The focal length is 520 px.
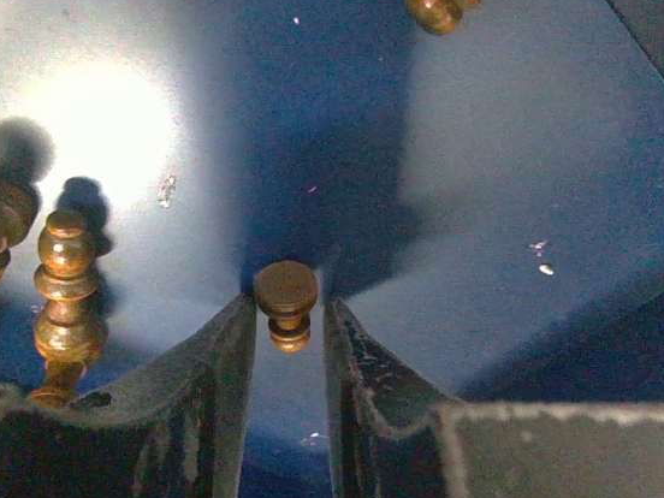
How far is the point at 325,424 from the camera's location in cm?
19.4

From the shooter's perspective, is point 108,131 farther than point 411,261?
No

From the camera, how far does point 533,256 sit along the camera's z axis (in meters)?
0.147

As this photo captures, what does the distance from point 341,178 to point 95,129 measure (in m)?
0.057

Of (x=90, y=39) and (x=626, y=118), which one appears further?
(x=626, y=118)

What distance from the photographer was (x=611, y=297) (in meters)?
0.160

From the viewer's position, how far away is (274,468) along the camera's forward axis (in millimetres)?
207

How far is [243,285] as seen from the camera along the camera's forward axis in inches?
5.72

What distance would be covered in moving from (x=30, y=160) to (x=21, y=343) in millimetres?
65

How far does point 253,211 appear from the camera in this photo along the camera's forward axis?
0.424 feet

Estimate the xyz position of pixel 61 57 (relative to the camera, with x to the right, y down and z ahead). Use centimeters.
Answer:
(-5.4, -3.8, 10.0)

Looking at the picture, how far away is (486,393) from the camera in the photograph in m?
0.187

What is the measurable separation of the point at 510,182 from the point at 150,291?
0.328ft

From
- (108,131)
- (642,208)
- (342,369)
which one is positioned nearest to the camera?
(342,369)

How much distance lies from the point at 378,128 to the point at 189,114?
4.2 centimetres

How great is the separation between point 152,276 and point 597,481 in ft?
0.414

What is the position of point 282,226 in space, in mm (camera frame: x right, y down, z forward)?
(-13, -6, 133)

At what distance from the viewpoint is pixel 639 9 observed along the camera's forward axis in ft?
0.291

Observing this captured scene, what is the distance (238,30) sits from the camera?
10.0 centimetres

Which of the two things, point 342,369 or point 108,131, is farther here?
point 108,131

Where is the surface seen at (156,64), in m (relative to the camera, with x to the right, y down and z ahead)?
(-0.036, -0.038, 0.103)

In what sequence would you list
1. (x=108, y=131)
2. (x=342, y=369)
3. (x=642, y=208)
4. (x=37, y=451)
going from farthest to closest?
(x=642, y=208) > (x=108, y=131) > (x=342, y=369) > (x=37, y=451)

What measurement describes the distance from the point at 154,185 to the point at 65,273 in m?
0.029
